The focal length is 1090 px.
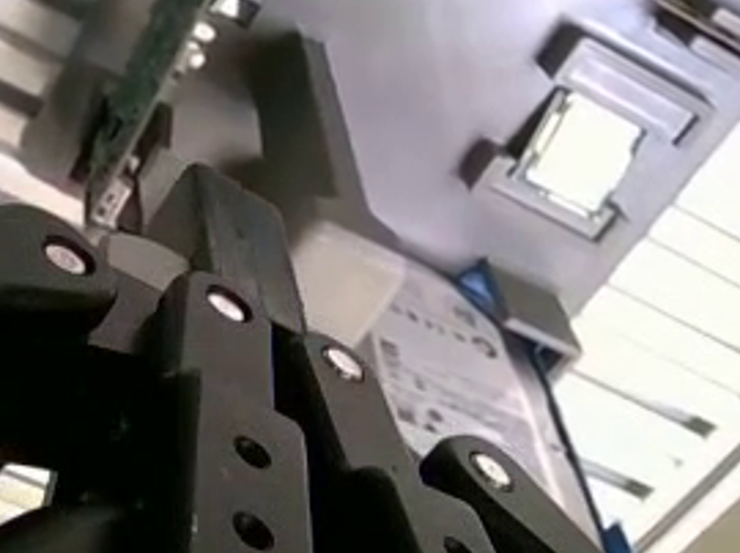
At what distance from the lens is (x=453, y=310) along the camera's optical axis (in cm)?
38.8

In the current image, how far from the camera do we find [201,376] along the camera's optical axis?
98 mm

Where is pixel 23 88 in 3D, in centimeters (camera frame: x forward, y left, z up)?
(36.1, 12.0, 6.5)

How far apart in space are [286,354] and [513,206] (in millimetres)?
286

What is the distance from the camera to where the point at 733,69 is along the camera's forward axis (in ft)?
1.258

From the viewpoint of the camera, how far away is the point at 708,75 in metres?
0.387

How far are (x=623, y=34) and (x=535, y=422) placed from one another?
0.431ft

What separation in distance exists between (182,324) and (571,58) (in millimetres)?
282

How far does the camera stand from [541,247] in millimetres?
416

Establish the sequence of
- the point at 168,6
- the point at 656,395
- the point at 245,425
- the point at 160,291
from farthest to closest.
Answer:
the point at 656,395, the point at 168,6, the point at 160,291, the point at 245,425

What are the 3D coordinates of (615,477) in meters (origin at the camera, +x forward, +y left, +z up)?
(0.497, -0.104, -0.087)

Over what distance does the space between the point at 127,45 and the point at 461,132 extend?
0.390 feet

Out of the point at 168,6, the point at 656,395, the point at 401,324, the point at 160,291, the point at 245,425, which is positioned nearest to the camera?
the point at 245,425

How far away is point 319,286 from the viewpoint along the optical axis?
0.250 metres

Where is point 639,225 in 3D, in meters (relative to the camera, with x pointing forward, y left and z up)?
(0.417, -0.096, 0.019)

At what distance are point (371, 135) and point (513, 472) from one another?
0.878 ft

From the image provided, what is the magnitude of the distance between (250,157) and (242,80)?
2.9cm

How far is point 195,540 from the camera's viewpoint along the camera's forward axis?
0.250 ft

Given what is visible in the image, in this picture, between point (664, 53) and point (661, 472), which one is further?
point (661, 472)

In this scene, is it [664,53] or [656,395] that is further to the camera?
[656,395]

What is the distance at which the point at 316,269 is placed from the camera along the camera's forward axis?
247mm

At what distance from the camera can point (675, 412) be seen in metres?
0.479
